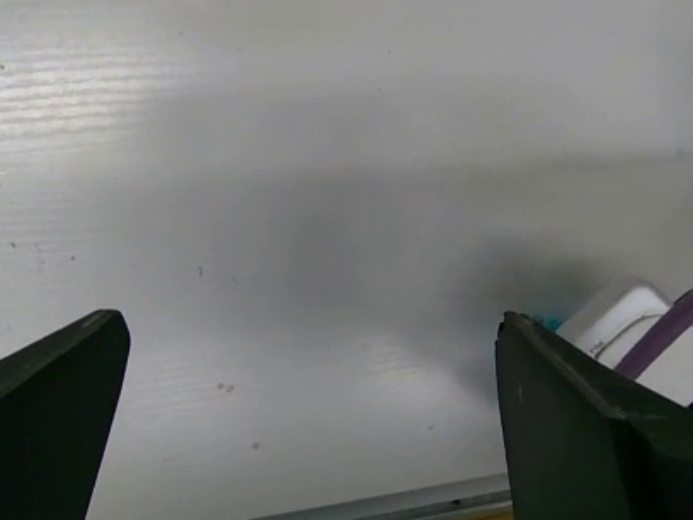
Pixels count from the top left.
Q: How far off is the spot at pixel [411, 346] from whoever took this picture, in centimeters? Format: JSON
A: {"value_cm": 39.2}
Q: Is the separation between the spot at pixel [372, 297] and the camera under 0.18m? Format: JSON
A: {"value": false}
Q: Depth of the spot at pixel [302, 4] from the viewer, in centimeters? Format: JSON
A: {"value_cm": 33.7}
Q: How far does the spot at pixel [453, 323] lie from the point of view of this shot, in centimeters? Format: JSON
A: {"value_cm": 39.6}
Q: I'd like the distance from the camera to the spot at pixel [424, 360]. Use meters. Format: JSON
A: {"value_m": 0.396}
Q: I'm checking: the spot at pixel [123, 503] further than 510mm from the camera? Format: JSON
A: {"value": false}
